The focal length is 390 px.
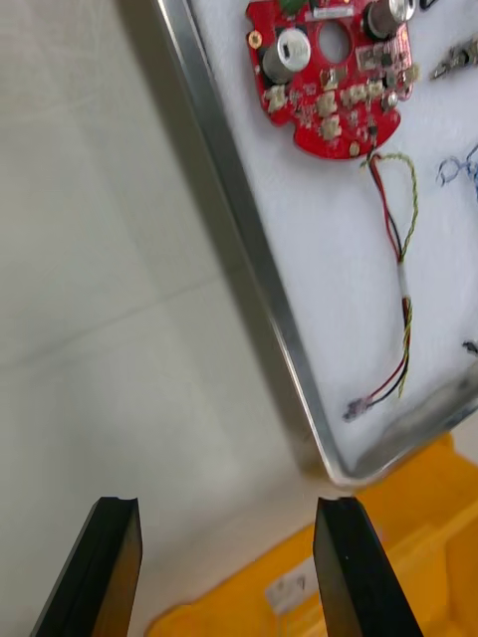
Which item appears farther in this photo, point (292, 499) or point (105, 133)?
point (292, 499)

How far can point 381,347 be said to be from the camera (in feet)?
0.910

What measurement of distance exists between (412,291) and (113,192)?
0.208m

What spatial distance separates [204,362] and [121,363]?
1.82 inches

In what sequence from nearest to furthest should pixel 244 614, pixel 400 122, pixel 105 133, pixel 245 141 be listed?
pixel 105 133, pixel 245 141, pixel 400 122, pixel 244 614

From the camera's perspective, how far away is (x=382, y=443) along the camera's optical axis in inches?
11.56

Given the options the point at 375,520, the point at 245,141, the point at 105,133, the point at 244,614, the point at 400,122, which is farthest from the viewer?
the point at 375,520

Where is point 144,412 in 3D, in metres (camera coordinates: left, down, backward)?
(0.047, 0.052, -0.215)

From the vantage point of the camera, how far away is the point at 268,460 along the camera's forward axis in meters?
0.266

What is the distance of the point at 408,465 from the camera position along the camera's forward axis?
322 mm

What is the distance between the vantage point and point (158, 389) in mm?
215

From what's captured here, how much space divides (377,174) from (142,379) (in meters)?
0.179

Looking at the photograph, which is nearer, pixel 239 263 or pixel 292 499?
pixel 239 263

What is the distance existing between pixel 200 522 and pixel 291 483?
2.74 inches

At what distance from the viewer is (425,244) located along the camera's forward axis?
26.5 centimetres

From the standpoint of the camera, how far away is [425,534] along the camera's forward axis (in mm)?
261

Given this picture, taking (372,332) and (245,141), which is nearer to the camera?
(245,141)

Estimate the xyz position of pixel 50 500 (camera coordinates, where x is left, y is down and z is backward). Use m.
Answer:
(0.094, 0.095, -0.203)

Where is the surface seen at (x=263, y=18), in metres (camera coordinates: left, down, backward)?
(-0.015, -0.135, -0.175)

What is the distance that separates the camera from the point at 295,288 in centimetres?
23.2

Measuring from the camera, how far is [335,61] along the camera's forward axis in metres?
0.193

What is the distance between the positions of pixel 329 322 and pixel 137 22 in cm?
18.5

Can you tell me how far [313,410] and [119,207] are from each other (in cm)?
15.5
